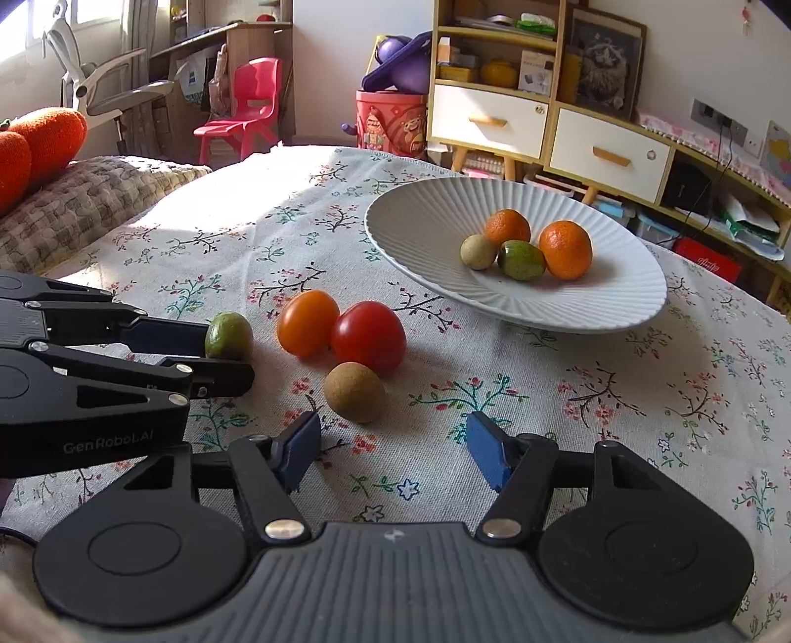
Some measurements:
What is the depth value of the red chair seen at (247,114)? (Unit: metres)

Around 1.251 metres.

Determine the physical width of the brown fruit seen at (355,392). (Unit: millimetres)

29 millimetres or so.

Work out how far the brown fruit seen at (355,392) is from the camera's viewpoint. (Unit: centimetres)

15.8 centimetres from the camera.

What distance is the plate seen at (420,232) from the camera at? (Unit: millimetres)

Looks like 259 millimetres.

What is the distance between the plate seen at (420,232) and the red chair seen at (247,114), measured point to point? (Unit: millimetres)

Around 1451 millimetres.

